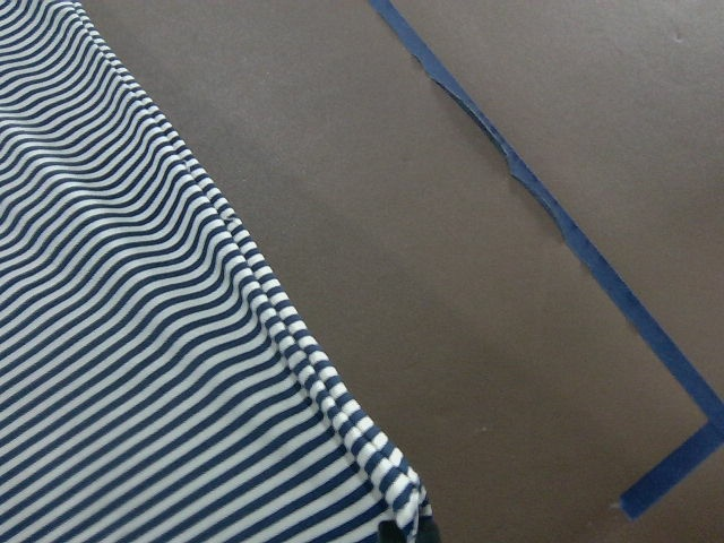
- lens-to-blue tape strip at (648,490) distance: 8.4 inches.
